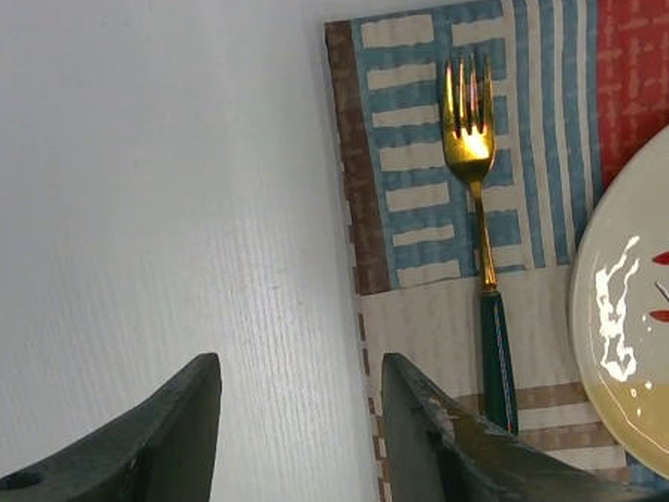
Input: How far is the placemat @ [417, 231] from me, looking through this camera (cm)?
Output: 28.6 cm
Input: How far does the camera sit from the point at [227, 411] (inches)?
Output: 11.9 in
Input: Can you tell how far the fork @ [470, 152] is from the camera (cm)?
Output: 28.2 cm
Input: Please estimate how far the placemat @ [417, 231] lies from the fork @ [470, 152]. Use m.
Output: 0.044 m
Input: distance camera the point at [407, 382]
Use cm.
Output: 11.8 cm
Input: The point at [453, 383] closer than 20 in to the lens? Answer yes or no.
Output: yes
